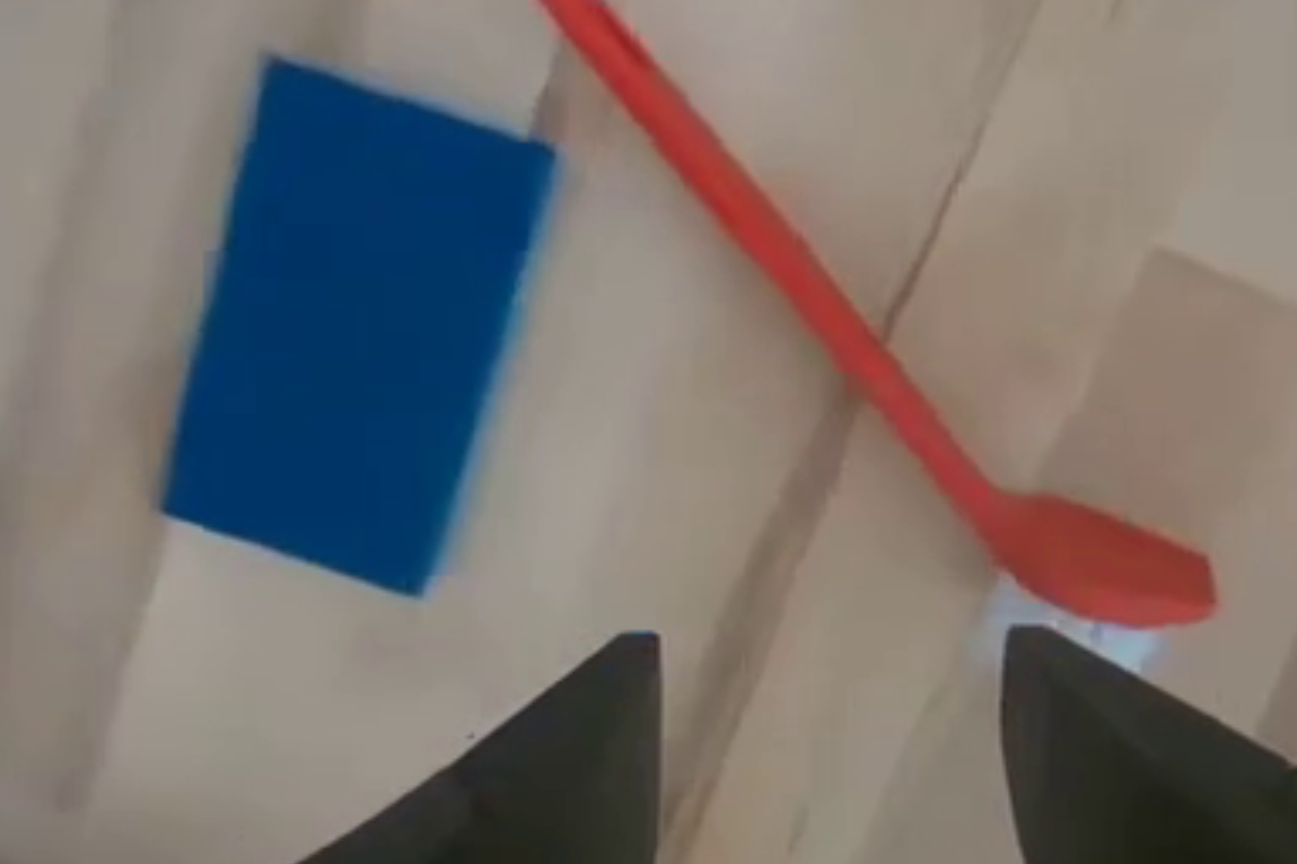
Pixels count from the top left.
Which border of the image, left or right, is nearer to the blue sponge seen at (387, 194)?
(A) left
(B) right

A

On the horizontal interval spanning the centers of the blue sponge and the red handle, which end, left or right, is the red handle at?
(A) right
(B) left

A

